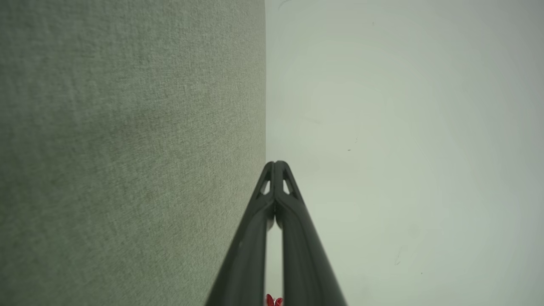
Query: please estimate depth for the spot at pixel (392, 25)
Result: Roughly 0.364 m.
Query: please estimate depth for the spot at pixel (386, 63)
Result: Roughly 0.386 m.
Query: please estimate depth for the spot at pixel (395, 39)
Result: Roughly 0.370 m.
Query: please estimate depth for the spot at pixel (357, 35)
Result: Roughly 0.379 m.
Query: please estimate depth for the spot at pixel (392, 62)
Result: Roughly 0.385 m.
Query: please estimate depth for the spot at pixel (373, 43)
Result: Roughly 0.378 m.
